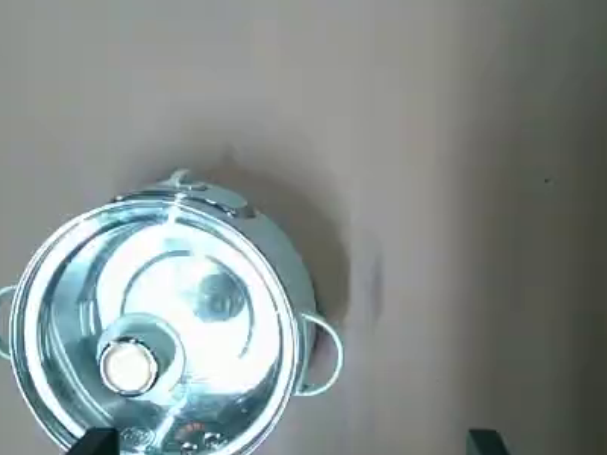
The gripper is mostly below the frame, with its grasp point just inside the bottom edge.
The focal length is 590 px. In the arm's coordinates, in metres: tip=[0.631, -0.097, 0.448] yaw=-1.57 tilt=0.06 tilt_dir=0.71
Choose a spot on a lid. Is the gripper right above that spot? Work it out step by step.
Lid: pixel (155, 325)
Where the gripper would land: (346, 260)
Offset right in the picture ≈ -0.144 m
Offset up in the picture ≈ -0.035 m
Picture right, in the arm's axes = (cos(yaw), sin(yaw)) = (cos(-1.57), sin(-1.57)) = (0.001, -1.000)
Picture up, in the arm's axes = (-sin(yaw), cos(yaw)) = (1.000, 0.001)
Move = offset right × picture right + offset up × picture up = -0.144 × (0.001, -1.000) + (-0.035) × (1.000, 0.001) = (-0.035, 0.144) m
New position = tip + move = (0.631, -0.097) + (-0.035, 0.144) = (0.596, 0.047) m
Length of the move = √((-0.035)² + 0.144²) = 0.148 m
Lined up (within 0.02 m)? 0.148 ≥ 0.02, so no
